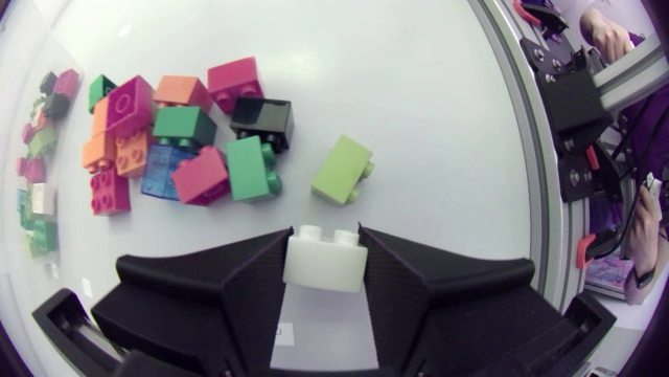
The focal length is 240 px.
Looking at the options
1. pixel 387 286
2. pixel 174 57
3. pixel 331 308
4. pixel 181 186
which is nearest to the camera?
pixel 387 286

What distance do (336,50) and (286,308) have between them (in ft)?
0.616

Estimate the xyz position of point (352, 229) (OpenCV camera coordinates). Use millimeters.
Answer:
(18, 37, 144)

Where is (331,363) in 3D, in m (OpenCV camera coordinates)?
(0.005, 0.134, 0.125)

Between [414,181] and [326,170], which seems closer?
[326,170]

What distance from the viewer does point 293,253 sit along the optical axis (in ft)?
0.291

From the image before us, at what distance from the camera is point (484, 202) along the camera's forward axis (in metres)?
0.153

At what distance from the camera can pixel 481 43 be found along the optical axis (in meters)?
0.185

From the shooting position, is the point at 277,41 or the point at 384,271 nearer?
the point at 384,271

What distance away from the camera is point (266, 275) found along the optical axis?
65 mm

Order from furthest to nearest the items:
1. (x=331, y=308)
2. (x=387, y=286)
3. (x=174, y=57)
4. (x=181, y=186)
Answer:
(x=174, y=57) > (x=331, y=308) > (x=181, y=186) > (x=387, y=286)

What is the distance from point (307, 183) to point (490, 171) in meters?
0.145

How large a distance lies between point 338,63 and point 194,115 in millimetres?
109

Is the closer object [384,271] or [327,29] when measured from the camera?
[384,271]

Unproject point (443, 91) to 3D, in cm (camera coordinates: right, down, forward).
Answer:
(9.7, -6.4, 16.8)

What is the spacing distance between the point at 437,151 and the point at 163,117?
185 mm

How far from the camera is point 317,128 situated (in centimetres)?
15.5

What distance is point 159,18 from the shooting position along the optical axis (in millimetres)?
171

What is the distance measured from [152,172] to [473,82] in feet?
0.839

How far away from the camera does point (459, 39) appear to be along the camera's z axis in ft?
0.600

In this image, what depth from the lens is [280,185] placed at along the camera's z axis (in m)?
0.138

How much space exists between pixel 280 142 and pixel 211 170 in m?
0.041

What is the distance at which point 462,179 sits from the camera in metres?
0.155
